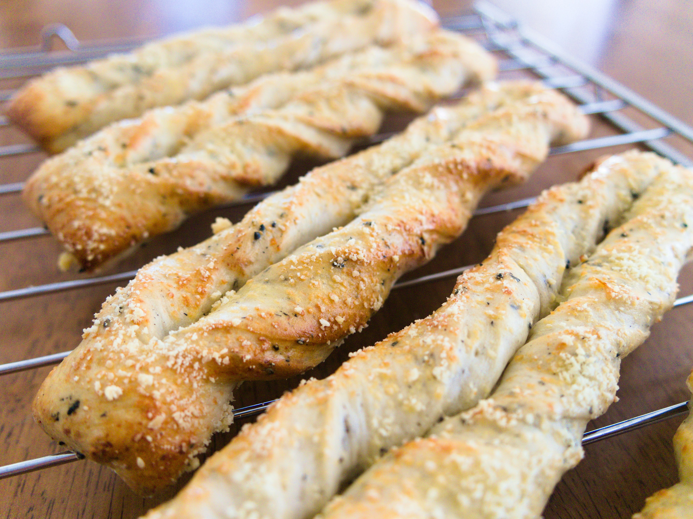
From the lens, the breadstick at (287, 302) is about 16.0 centimeters away.
